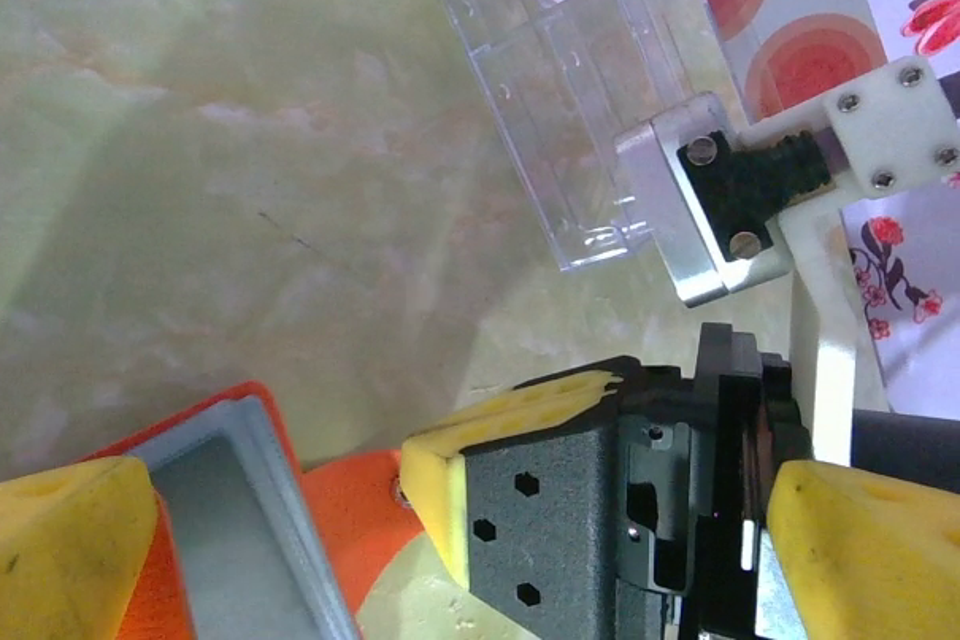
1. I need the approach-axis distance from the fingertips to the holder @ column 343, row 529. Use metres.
0.046 m
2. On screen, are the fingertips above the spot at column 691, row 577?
yes
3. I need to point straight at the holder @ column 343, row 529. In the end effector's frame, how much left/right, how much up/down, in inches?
1.3 in left and 3.1 in down
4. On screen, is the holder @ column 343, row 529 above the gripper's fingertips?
no
